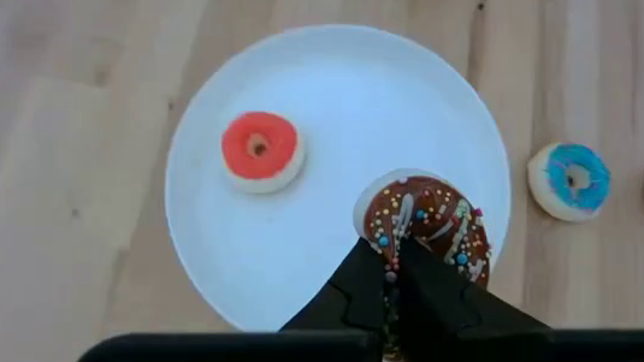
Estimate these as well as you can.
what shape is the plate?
it's round.

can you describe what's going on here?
a gripper is reaching over a plate on a light wooden surface, right by a brown donut covered in sprinkles. a donut with a red top is also on the plate, and one with a blue top sits off to the right.

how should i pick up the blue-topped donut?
grip it gently by its sides so you don't squash it or smudge the topping.

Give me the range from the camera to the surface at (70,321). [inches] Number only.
9.1

